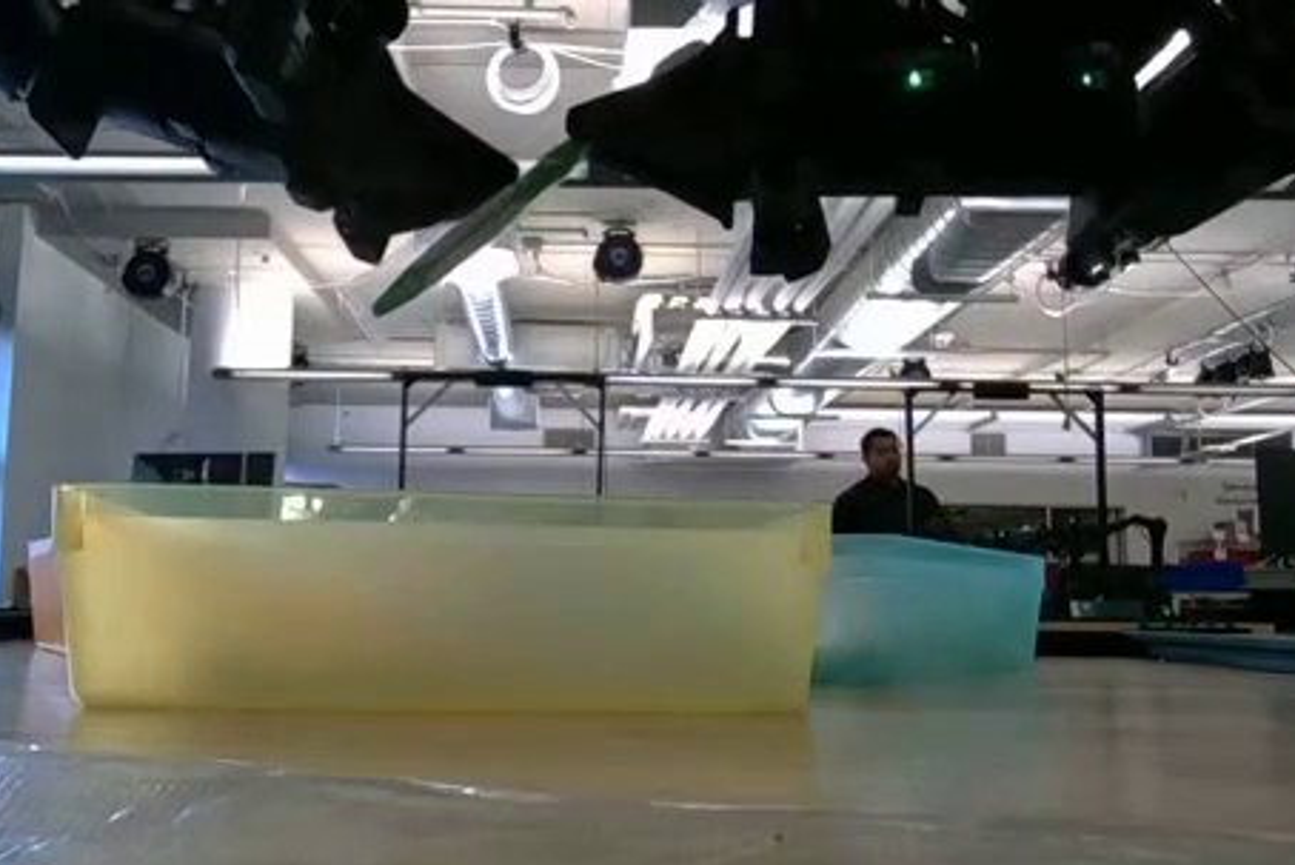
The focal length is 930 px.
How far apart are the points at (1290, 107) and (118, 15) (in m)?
0.454
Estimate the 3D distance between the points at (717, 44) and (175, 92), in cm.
22.8
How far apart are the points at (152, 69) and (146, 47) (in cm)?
0.9
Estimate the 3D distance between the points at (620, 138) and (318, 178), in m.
0.147
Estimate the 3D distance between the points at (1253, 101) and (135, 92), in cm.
43.4
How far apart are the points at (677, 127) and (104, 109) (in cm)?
25.6
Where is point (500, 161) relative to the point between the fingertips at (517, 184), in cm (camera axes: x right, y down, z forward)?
-0.7, -0.4, -1.6
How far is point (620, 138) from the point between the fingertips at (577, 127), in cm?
2.8
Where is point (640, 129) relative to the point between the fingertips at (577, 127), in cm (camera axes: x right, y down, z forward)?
2.5, 1.1, -2.3
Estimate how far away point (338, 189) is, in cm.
43.7
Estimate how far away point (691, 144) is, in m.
0.363
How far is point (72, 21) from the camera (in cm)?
39.6
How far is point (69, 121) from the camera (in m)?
0.419
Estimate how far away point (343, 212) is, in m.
0.453
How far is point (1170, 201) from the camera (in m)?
0.365
